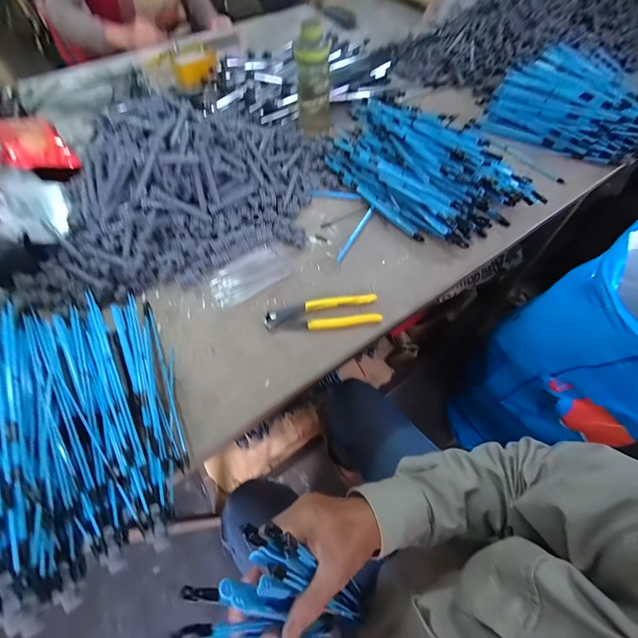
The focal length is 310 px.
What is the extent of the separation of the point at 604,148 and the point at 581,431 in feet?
2.004

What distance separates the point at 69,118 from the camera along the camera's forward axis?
783 mm

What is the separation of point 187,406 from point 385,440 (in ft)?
1.140

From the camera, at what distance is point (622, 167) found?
23.19 inches

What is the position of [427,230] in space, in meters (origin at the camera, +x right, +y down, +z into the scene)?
(0.186, -0.151, 0.526)

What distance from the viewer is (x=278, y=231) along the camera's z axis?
20.74 inches

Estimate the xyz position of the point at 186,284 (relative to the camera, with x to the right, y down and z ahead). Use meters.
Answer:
(-0.208, -0.054, 0.482)

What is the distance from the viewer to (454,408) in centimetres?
107.8

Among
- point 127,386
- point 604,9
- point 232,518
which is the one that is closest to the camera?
point 127,386

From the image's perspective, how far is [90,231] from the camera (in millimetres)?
483

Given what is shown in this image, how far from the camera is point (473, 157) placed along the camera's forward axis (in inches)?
19.20

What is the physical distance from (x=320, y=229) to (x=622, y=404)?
2.185 ft

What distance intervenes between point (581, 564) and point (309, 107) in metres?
0.791

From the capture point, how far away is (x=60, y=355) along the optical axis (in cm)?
37.7

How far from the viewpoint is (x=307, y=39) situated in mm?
577

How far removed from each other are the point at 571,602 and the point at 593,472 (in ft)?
0.346

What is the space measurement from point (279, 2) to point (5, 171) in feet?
5.568

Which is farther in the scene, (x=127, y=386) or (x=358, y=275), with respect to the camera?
(x=358, y=275)

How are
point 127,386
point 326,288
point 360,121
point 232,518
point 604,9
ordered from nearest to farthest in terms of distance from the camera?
point 127,386, point 326,288, point 232,518, point 360,121, point 604,9

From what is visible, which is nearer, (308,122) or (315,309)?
(315,309)

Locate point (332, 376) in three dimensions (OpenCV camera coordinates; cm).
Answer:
(4.3, 17.4, 93.6)

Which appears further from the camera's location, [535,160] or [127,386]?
[535,160]

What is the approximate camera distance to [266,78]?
0.711 m
